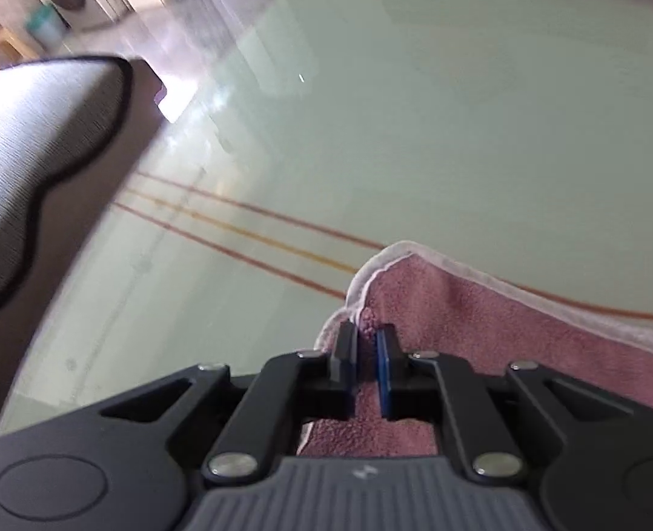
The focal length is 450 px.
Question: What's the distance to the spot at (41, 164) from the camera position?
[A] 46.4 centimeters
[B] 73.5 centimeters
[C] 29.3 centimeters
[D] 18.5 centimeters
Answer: [B] 73.5 centimeters

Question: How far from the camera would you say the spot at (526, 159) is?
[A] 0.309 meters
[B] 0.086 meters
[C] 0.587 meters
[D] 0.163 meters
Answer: [A] 0.309 meters

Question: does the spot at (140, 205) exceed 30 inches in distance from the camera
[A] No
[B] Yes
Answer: [A] No

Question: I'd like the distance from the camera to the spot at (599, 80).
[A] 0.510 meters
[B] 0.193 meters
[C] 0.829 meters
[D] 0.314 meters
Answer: [D] 0.314 meters

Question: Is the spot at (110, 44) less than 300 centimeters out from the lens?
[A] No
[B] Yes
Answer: [B] Yes

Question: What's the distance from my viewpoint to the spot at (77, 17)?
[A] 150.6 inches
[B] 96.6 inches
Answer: [B] 96.6 inches

